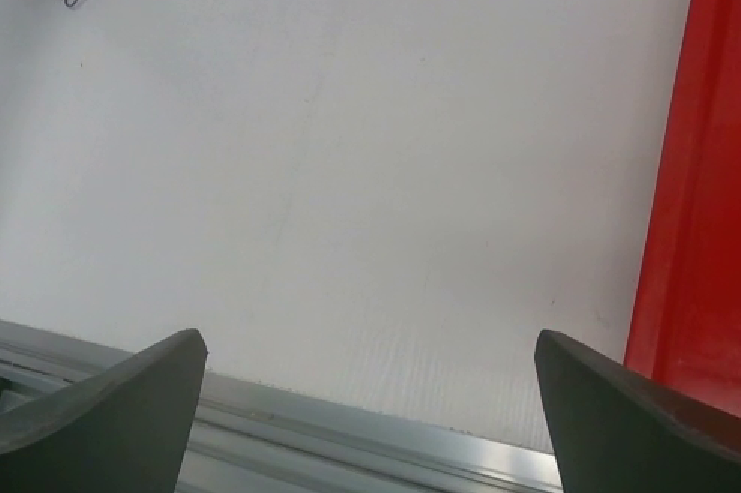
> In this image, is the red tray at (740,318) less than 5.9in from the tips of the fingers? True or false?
False
